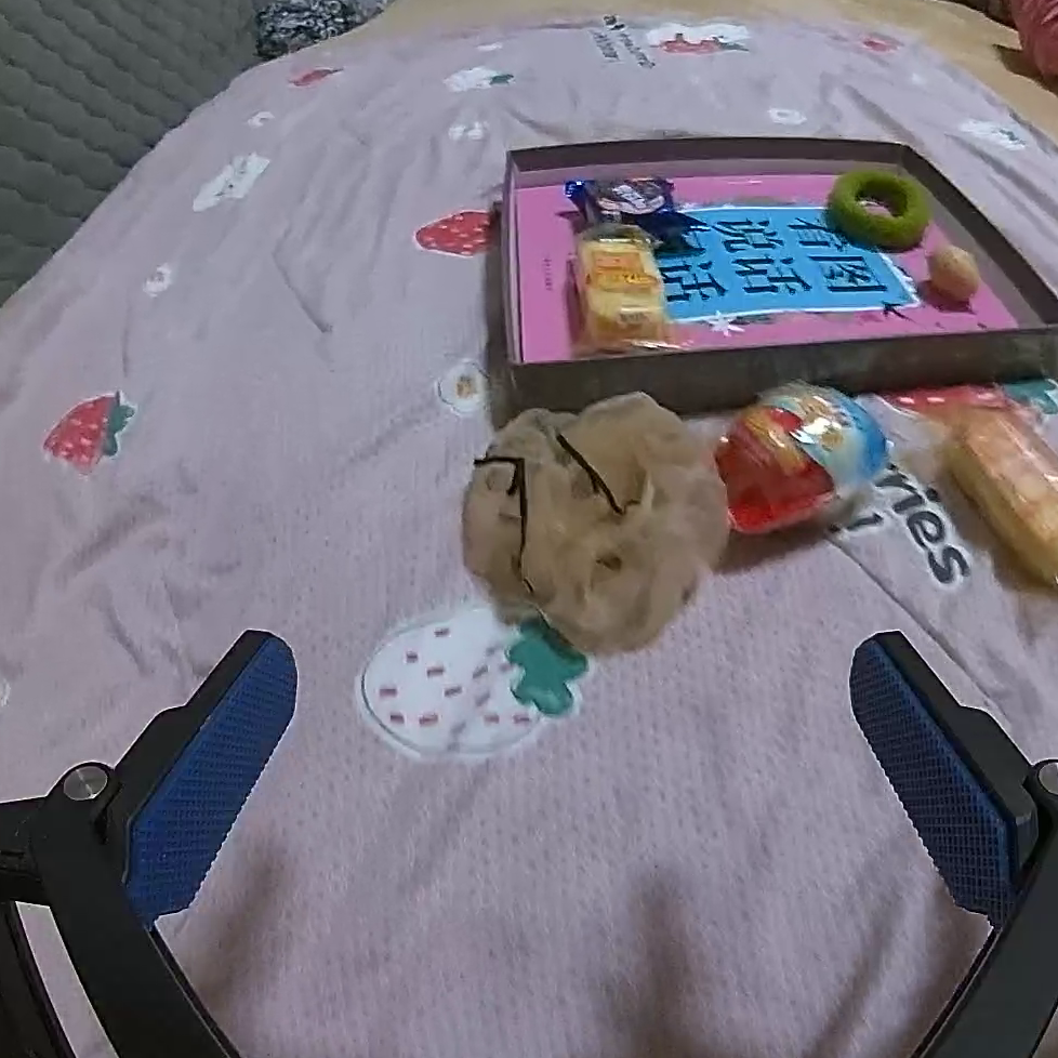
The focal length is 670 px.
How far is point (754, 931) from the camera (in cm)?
14.6
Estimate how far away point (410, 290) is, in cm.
36.7
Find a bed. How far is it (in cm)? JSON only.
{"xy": [50, 309], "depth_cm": 37.1}
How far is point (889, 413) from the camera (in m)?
0.294
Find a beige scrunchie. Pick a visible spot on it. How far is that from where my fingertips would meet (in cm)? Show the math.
Where the fingertips would meet: pixel (577, 618), depth: about 13.1 cm
Beige scrunchie: pixel (591, 515), depth: about 21.5 cm
Ahead = object depth - fingertip depth = 21.5 - 13.1 = 8.4 cm
Right of the fingertips: about 0.4 cm
Down from the fingertips: about -1.2 cm
Total distance = sqrt(ahead^2 + right^2 + down^2) = sqrt(8.4^2 + 0.4^2 + (-1.2)^2) = 8.5 cm
